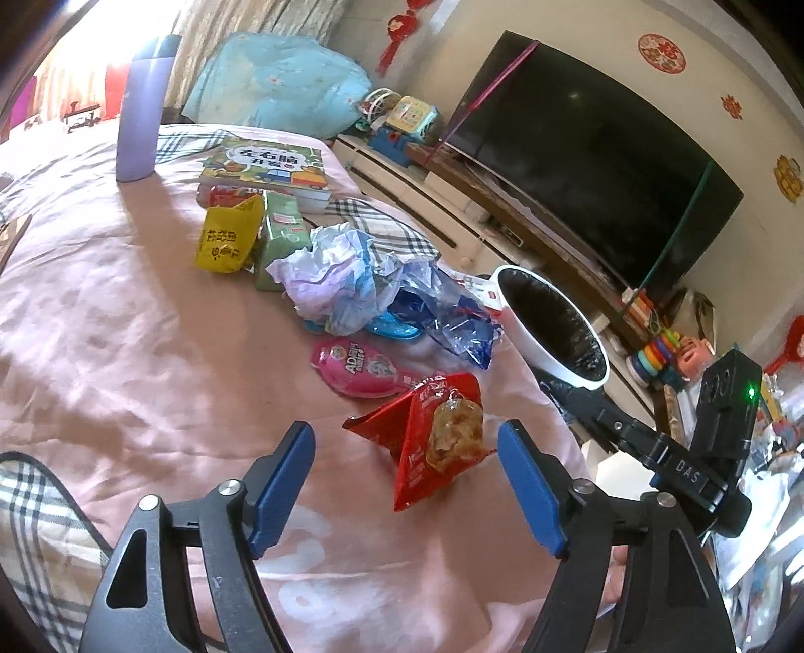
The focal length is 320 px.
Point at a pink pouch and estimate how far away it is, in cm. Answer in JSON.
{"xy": [357, 371], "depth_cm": 21.2}
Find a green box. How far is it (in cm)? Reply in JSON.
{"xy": [282, 231], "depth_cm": 22.2}
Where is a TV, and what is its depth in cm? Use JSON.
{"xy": [593, 145], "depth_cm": 92.0}
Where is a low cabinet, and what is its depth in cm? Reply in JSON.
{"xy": [427, 191], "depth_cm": 125.2}
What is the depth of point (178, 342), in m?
0.18
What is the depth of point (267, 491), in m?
0.07
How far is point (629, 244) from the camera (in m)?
1.01
